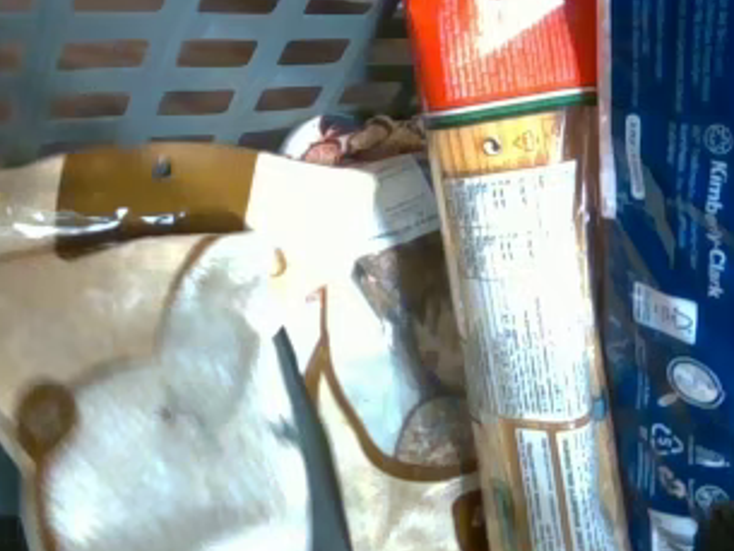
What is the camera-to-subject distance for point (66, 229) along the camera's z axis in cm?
24.3

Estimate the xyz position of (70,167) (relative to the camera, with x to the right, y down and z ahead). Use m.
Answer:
(-0.094, -0.034, 0.242)

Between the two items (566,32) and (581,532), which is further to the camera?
(581,532)

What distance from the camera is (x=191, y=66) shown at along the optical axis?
0.777 feet

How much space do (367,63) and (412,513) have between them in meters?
0.169

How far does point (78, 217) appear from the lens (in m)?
0.244

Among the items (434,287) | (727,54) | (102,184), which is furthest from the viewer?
(434,287)

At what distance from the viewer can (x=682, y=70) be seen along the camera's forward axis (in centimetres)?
20.5

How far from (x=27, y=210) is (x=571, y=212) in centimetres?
16.8

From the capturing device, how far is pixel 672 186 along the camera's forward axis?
220 mm

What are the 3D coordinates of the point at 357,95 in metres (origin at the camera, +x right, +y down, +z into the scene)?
(-0.004, -0.067, 0.291)

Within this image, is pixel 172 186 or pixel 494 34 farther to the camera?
pixel 172 186

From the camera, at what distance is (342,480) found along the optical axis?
0.300 meters

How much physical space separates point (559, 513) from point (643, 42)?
0.151 metres

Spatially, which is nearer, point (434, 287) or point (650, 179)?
point (650, 179)

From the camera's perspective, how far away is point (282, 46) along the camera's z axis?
24.8 cm

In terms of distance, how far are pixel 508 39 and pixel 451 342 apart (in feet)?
0.406

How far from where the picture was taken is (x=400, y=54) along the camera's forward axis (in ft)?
0.917

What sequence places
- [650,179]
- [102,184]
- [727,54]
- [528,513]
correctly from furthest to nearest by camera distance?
[528,513] → [102,184] → [650,179] → [727,54]

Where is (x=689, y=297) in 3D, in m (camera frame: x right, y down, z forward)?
(0.091, 0.006, 0.230)

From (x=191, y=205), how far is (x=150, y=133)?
2.8 cm

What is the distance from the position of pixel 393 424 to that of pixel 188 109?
0.142 m

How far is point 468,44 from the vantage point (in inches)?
9.13
